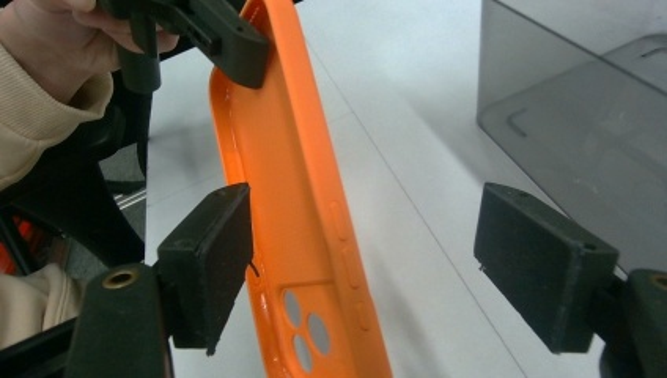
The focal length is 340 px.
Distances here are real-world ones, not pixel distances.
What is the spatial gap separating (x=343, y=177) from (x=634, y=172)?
16.7 cm

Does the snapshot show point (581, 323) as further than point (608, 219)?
No

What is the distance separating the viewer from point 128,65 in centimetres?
22.1

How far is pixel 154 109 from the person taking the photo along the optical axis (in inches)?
15.20

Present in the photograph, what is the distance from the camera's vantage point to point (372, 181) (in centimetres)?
25.0

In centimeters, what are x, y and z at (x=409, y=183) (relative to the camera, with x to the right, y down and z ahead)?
(5.5, -0.4, 24.0)

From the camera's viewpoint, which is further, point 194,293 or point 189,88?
point 189,88

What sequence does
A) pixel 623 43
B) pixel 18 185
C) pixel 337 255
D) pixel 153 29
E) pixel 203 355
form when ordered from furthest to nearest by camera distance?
pixel 18 185
pixel 623 43
pixel 203 355
pixel 153 29
pixel 337 255

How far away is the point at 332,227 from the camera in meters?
0.104

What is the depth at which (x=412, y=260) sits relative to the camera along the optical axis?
0.207 metres

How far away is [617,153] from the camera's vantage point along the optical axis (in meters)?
0.141

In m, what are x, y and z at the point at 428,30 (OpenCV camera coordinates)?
(0.096, -0.157, 0.337)

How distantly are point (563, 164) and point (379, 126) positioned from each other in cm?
13.6

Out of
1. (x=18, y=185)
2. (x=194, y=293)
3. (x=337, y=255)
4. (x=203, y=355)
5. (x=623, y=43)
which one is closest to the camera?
(x=194, y=293)

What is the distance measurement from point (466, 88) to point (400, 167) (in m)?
0.093

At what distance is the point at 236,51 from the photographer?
0.421ft

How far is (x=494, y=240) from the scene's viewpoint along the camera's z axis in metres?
0.093

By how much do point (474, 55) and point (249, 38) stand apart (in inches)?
9.45

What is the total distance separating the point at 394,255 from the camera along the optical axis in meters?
0.212

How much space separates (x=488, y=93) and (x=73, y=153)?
43.2 cm

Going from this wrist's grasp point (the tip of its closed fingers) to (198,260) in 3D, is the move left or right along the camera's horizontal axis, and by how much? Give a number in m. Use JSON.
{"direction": "left", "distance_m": 0.034}

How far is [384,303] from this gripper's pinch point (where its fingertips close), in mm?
105

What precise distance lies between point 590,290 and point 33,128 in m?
0.345

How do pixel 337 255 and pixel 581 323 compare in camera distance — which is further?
pixel 337 255

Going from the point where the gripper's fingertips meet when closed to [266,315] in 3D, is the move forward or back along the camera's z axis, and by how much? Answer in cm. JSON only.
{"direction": "forward", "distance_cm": 6.4}

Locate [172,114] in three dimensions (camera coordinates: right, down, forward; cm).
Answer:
(-17.4, -8.2, 37.1)

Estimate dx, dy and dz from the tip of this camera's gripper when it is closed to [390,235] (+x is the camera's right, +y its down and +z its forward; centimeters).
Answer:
(2.9, 2.1, 10.8)
